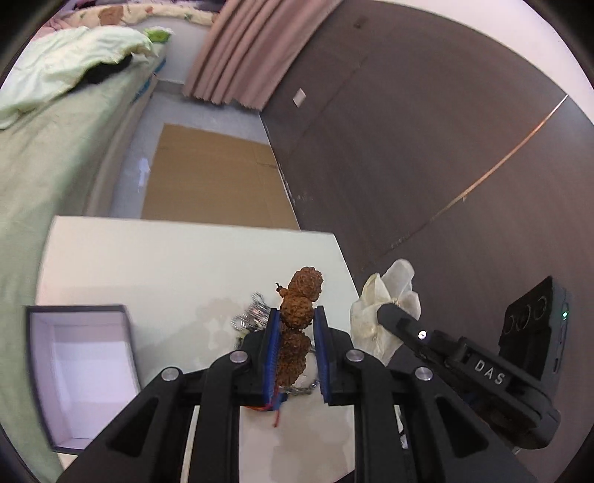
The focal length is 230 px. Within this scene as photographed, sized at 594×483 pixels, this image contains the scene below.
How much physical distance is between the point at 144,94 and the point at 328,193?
985 mm

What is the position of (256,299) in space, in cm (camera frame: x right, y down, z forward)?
(-5.0, 5.5, 27.2)

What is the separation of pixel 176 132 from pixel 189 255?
1124mm

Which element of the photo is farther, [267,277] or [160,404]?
[267,277]

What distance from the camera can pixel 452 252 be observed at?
20.83 inches

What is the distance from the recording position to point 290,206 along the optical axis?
114.6 centimetres

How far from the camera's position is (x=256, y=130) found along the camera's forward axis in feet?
4.585

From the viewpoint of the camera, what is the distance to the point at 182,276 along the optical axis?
234 millimetres

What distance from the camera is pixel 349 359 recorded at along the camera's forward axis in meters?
0.081

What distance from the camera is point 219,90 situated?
3.820 ft

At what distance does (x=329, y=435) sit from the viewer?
0.706 ft

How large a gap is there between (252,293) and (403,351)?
0.586m

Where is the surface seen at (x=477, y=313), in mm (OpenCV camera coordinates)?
(480, 158, 453)

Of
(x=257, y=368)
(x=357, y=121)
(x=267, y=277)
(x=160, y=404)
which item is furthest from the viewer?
(x=357, y=121)

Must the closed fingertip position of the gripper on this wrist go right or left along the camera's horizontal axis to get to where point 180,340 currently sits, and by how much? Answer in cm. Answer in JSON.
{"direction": "left", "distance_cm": 11.9}

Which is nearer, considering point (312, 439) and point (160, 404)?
point (160, 404)

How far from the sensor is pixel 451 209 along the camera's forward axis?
1.734ft

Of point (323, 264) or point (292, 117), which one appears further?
point (292, 117)

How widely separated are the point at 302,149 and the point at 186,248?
3.315 feet

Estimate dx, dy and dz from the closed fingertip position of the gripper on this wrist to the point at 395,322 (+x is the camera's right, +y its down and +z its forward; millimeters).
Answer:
(68, 12, 12)

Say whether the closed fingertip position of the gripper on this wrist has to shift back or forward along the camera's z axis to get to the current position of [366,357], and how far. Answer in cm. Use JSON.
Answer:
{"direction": "back", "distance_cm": 4.9}

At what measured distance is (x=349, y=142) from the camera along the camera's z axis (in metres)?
0.843

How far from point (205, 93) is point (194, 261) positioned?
1495 millimetres

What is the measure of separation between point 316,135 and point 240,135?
0.544 m

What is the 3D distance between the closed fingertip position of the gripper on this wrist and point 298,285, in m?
0.017

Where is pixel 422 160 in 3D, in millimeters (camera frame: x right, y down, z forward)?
(393, -296, 596)

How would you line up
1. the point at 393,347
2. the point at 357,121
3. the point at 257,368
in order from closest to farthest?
1. the point at 257,368
2. the point at 393,347
3. the point at 357,121
